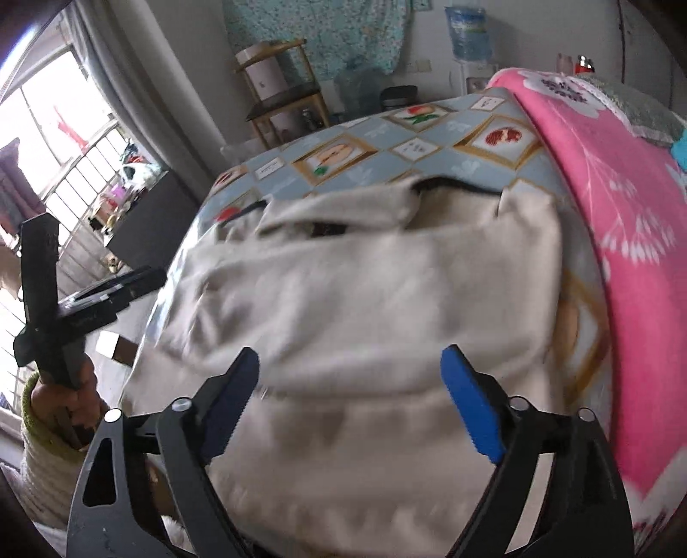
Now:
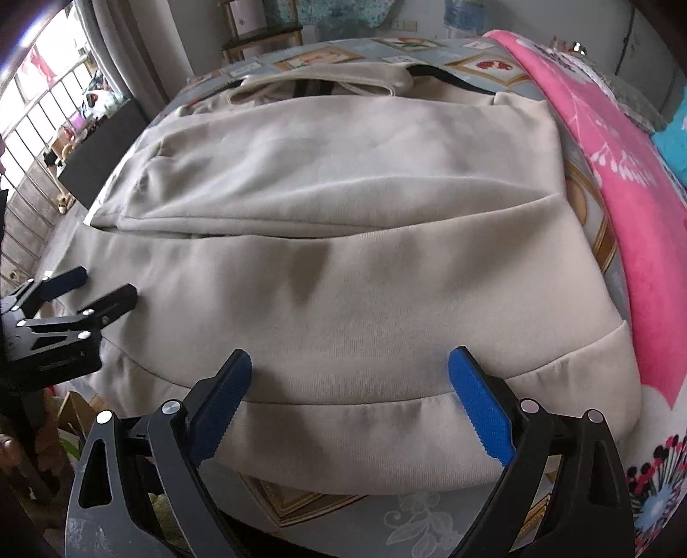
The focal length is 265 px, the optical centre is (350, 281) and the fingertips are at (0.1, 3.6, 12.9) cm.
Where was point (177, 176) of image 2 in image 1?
[225, 322]
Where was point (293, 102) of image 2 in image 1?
[311, 247]
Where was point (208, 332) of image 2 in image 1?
[267, 460]
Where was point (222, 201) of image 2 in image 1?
[266, 366]
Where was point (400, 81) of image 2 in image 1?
[406, 208]
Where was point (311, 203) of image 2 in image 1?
[330, 379]
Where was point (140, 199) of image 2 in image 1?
[198, 340]
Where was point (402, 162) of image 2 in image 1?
[403, 325]
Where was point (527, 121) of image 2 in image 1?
[529, 233]
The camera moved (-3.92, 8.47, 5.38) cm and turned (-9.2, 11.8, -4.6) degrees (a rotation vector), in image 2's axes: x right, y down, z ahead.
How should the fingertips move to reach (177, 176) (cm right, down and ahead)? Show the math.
Match in image 1: (225, 322)
Lens distortion: too large to triangulate
Depth by eye ≈ 18.4 cm
Right of the camera ≈ -15.4 cm
Down from the camera ≈ -9.3 cm
Offset = (right, down, depth) − fingertips = (-15.4, -9.3, 18.4) − (0.1, 3.6, 12.9) = (-15.5, -12.9, 5.5) cm
Between the fingers? no
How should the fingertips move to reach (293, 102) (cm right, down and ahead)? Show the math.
Match in image 1: (311, 247)
Lens distortion: too large to triangulate
Depth by eye ≈ 20.9 cm
Right of the camera ≈ -5.6 cm
Down from the camera ≈ -17.3 cm
Offset = (right, down, depth) − fingertips = (-5.6, -17.3, 20.9) − (0.1, 3.6, 12.9) = (-5.7, -20.9, 8.0) cm
Between the fingers? no
